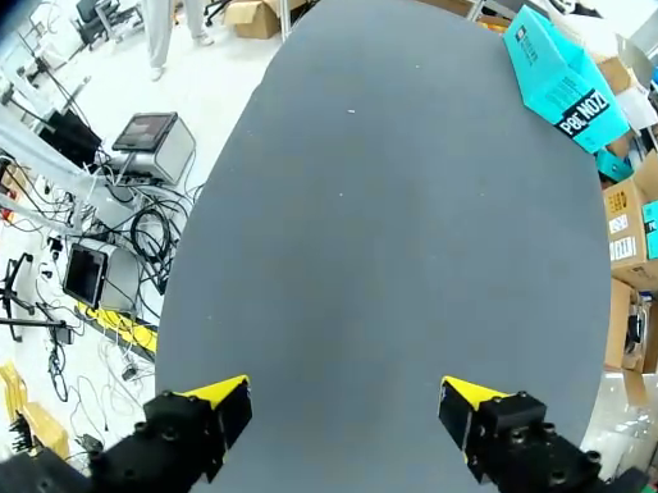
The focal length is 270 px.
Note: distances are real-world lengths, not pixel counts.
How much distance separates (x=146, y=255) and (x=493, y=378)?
1.151 metres

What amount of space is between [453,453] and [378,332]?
0.189 metres

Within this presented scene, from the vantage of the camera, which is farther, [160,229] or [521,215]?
[160,229]

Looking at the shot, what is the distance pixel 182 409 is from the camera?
0.062m

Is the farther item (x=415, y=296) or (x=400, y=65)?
(x=400, y=65)

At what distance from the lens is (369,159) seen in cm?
31.1

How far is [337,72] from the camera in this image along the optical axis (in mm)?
353

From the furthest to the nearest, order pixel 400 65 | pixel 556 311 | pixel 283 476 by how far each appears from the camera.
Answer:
1. pixel 400 65
2. pixel 556 311
3. pixel 283 476

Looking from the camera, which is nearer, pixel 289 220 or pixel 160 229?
pixel 289 220

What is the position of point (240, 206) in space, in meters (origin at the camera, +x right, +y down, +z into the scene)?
(-0.100, -0.046, 0.291)

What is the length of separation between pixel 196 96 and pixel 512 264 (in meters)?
1.718

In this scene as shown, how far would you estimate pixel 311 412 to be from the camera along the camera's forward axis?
23.7cm

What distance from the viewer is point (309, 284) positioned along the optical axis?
27.1cm

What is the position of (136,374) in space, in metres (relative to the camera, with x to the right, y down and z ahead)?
(-0.894, 0.544, 0.890)

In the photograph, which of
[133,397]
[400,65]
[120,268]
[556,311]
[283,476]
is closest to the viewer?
[283,476]

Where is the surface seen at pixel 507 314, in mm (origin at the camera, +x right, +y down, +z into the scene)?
(219, 78, 270)

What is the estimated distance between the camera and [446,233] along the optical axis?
0.956ft

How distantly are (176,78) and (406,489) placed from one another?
218.4cm

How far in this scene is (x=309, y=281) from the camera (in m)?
0.272

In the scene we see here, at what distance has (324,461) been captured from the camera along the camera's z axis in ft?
0.728

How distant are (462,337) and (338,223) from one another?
188 mm

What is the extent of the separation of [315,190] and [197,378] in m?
0.246

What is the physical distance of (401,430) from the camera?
0.766ft
